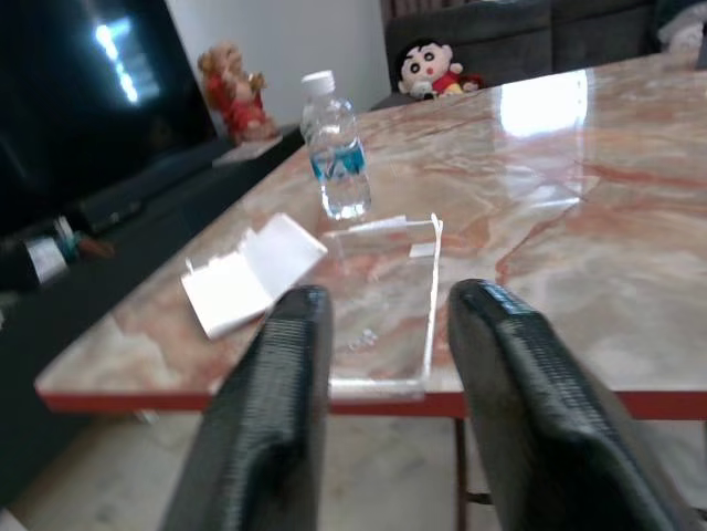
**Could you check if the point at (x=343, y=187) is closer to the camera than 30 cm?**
no

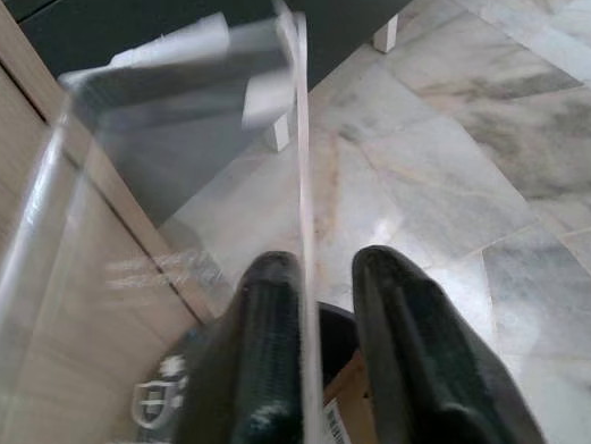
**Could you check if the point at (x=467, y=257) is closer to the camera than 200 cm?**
yes

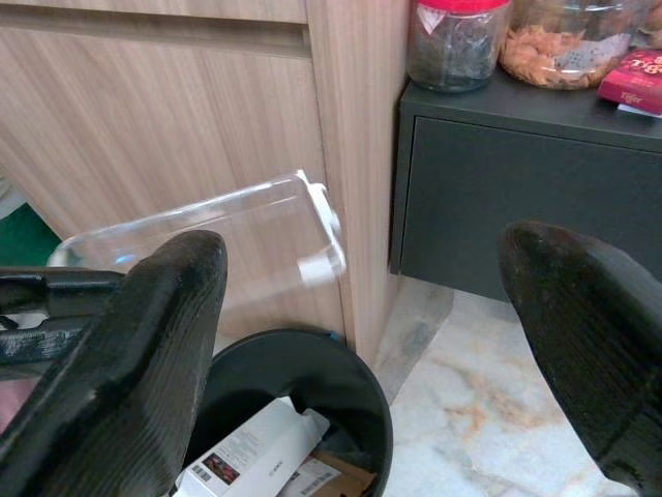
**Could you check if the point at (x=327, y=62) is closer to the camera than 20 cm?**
no

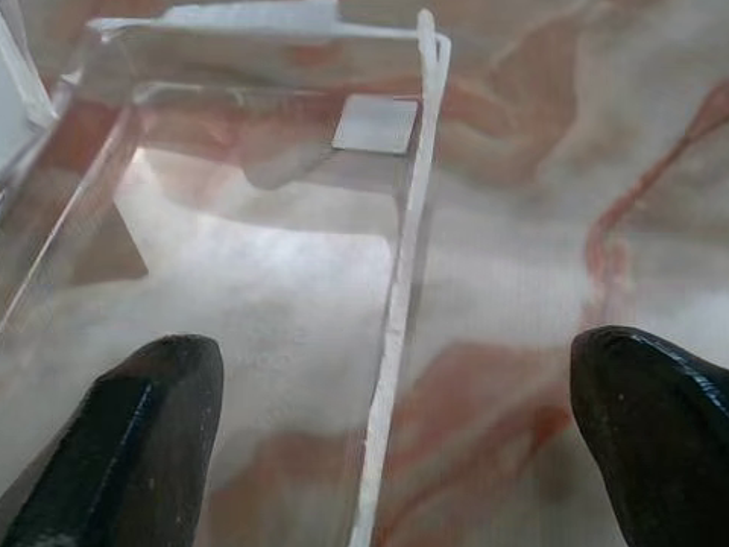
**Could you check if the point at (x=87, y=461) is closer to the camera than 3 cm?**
no

